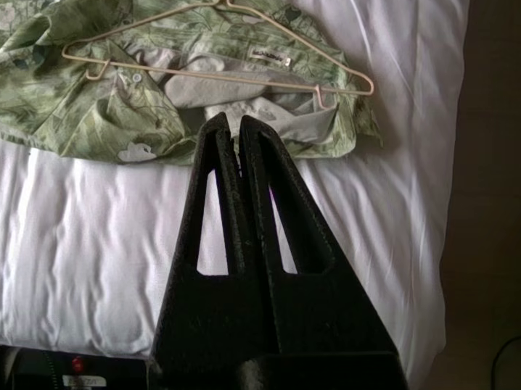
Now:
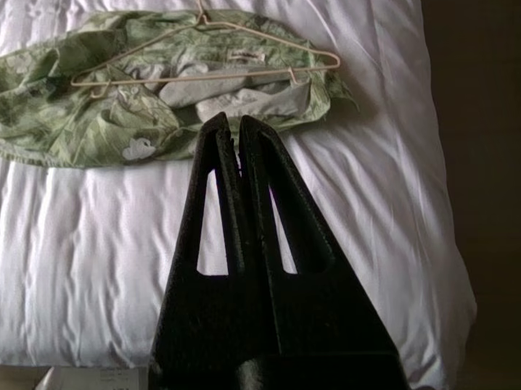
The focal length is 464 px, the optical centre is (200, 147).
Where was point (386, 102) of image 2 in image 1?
[410, 135]
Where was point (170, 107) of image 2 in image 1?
[177, 109]
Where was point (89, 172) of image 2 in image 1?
[77, 162]
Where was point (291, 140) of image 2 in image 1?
[303, 164]
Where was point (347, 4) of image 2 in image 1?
[391, 8]
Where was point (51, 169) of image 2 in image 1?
[35, 151]
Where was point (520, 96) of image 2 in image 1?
[520, 81]
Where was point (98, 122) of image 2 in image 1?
[93, 116]
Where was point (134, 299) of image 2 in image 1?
[118, 305]
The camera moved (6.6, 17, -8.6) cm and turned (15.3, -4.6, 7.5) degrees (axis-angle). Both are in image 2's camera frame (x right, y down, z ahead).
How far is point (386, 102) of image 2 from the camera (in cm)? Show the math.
In image 1: (410, 135)
Lens distortion: small
With the camera's turn undone = (410, 135) rotated by (-15.3, 4.6, -7.5) degrees = (467, 231)
Parallax in y = 231 - 102 = 129 px
Pixels from centre = 231 - 147 = 84 px
Depth = (focal length · move down - pixels from centre · move ahead) / parallax = (464 · 17 - 84 · (-8.6)) / 129 = (7888 - (-722.4)) / 129 = 8610.4 / 129 = 66.7 cm
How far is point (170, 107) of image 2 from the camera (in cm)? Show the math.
In image 1: (177, 109)
Lens distortion: small
With the camera's turn undone = (177, 109) rotated by (-15.3, 4.6, -7.5) degrees = (218, 235)
Parallax in y = 235 - 107 = 128 px
Pixels from centre = 235 - 147 = 88 px
Depth = (focal length · move down - pixels from centre · move ahead) / parallax = (464 · 17 - 88 · (-8.6)) / 128 = (7888 - (-756.8)) / 128 = 8644.8 / 128 = 67.5 cm
